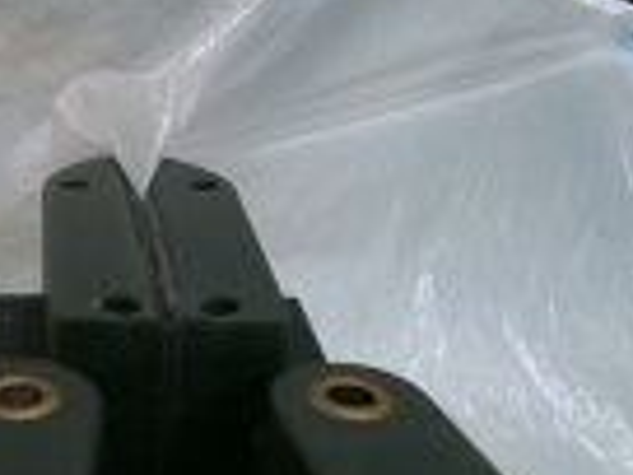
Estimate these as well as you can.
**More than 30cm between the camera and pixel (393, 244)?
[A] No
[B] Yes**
A

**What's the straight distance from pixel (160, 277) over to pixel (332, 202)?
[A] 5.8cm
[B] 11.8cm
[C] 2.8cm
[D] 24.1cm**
A

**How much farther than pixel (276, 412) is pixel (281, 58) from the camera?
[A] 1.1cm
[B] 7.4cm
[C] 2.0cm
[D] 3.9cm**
B

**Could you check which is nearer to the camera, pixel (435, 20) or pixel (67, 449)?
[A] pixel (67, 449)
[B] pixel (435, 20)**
A

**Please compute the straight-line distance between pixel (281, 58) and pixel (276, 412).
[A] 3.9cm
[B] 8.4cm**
B

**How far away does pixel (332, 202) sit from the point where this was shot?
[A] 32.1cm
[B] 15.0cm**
B

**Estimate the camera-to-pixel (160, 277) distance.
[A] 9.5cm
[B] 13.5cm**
A

